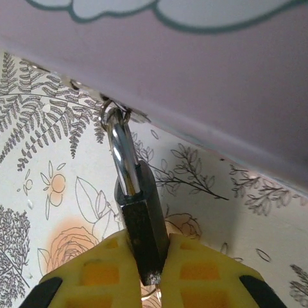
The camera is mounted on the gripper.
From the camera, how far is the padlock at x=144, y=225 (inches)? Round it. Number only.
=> 3
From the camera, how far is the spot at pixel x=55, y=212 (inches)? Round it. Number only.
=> 5
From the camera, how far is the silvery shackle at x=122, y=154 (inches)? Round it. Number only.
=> 3
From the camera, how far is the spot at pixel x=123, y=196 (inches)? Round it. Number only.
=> 3
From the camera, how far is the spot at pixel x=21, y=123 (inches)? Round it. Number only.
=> 6
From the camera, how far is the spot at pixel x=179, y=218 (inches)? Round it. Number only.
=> 4
